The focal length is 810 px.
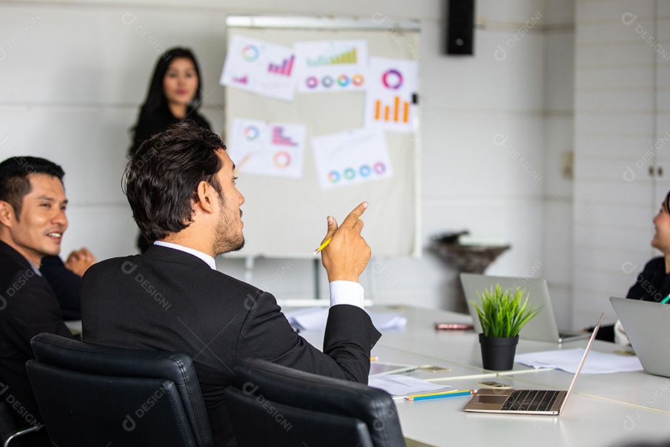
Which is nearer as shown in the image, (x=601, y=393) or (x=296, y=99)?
(x=601, y=393)

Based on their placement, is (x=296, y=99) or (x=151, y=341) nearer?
(x=151, y=341)

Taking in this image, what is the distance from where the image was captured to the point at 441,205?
580cm

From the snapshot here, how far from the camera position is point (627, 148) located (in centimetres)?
525

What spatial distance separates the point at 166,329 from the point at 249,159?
10.6 ft

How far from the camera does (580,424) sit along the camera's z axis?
1.80 metres

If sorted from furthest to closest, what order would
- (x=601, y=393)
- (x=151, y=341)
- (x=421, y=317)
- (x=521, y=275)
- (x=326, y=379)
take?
(x=521, y=275)
(x=421, y=317)
(x=601, y=393)
(x=151, y=341)
(x=326, y=379)

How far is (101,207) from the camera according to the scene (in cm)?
496

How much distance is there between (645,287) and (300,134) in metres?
2.38

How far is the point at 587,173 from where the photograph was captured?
18.1 ft

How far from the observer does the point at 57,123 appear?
4.86 m

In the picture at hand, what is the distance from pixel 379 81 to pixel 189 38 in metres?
1.22

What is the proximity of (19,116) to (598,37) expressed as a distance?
3739mm

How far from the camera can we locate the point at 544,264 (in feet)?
19.9

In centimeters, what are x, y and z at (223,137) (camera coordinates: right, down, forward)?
(-68, -52, 491)

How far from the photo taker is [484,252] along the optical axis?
5.48 metres

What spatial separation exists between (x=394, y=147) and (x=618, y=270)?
1.71 meters

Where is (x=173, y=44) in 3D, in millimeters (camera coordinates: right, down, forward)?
(-1004, -1118, 5025)

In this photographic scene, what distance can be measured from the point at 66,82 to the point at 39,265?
223cm

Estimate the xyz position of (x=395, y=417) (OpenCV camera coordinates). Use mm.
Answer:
(88, 284, 1184)

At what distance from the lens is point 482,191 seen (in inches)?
232

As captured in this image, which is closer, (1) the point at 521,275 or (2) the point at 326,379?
(2) the point at 326,379

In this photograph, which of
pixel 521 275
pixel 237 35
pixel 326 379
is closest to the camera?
pixel 326 379
